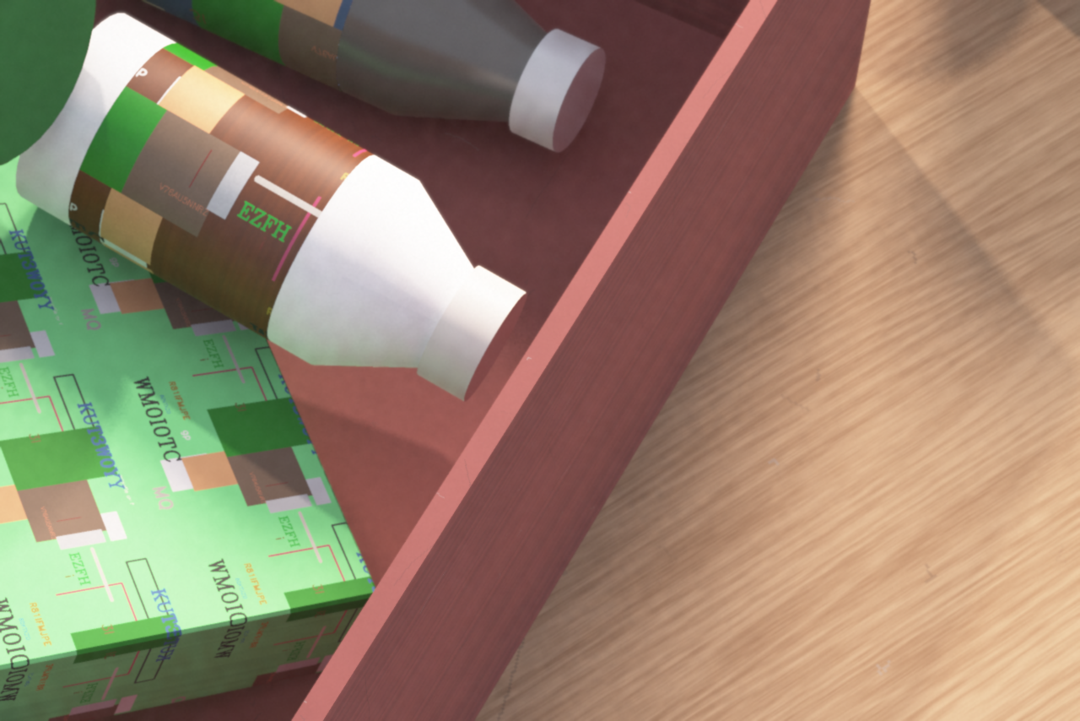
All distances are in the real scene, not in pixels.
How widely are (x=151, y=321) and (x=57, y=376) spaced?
31 millimetres

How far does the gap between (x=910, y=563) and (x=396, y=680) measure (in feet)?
0.552

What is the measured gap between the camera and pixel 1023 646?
0.685 metres

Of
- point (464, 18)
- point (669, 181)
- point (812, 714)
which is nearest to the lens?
point (669, 181)

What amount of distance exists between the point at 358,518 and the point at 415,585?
0.444 feet

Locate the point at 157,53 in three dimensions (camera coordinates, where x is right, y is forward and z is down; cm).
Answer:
(-9.1, 65.7, -7.3)

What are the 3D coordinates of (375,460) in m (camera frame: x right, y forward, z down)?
(-0.042, 0.706, 0.025)

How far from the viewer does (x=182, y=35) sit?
774 mm

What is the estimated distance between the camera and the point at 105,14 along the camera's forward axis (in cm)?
77.8

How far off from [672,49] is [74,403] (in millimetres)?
214

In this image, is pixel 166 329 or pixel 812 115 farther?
pixel 812 115

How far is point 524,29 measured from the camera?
0.730 metres

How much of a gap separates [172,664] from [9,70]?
140 millimetres

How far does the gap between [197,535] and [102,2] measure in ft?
0.663

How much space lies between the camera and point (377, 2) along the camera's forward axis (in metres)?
0.725

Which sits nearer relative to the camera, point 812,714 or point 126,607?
point 126,607

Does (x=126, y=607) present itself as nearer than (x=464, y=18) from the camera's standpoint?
Yes

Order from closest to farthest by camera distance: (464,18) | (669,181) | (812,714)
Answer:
1. (669,181)
2. (812,714)
3. (464,18)

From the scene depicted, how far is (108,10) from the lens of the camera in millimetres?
778

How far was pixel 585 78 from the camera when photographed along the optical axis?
732 millimetres

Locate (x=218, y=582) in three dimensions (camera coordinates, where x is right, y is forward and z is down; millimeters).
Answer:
(-74, 636, 51)

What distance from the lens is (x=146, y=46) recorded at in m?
0.658

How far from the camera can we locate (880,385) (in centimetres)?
72.3
